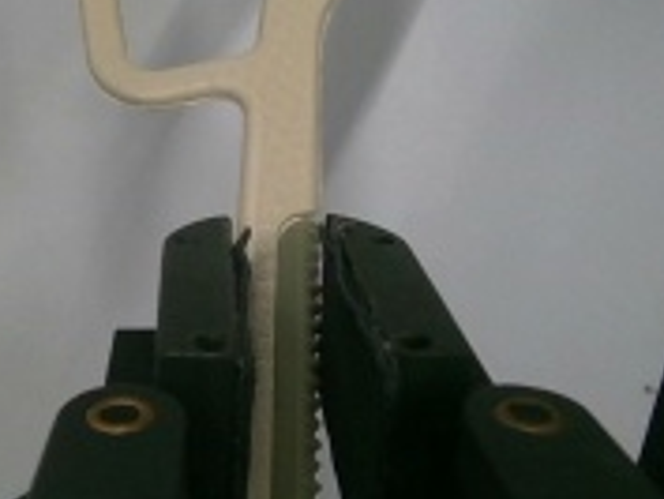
How far does the camera sit from point column 144, row 399? 7.0 cm.
Estimate the camera's range to point column 241, row 410. 7.8 cm.
Check which of point column 80, row 302 and point column 500, row 136 is farther from the camera. Point column 500, row 136.
Calculate the distance from point column 512, row 88 to point column 279, row 73. 8.3 cm.
